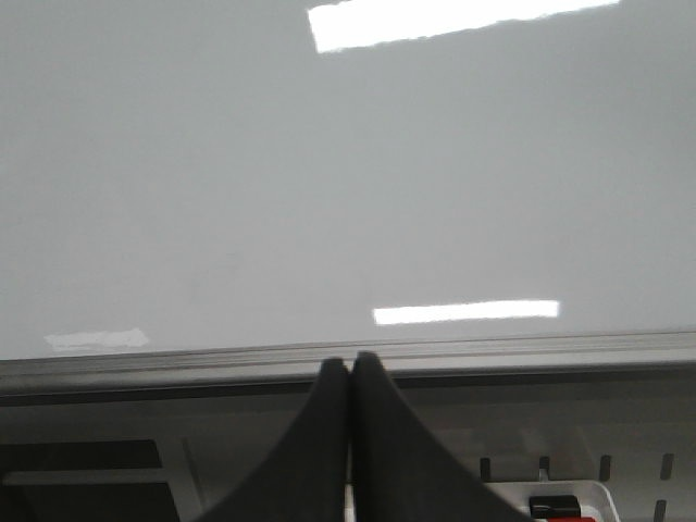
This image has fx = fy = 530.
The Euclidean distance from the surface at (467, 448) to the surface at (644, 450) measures 11.3 cm.
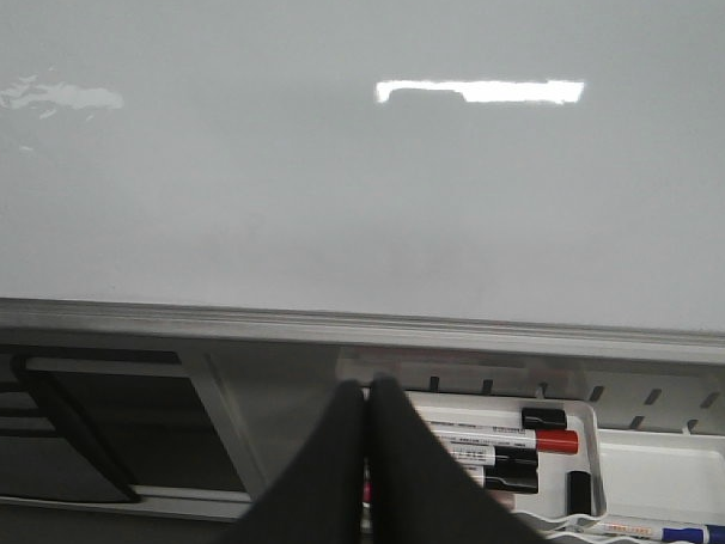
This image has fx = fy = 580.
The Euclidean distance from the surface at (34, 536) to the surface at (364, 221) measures 108.6 cm.
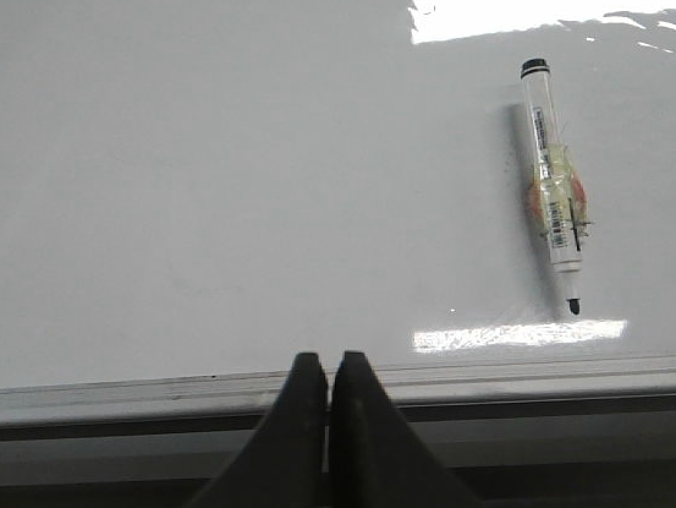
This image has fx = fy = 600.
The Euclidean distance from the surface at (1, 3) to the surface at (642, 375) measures 45.2 cm.
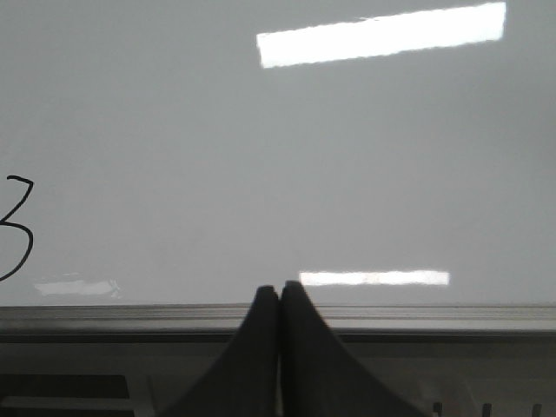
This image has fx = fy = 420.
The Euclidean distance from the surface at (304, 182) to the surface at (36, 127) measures 23.6 cm.
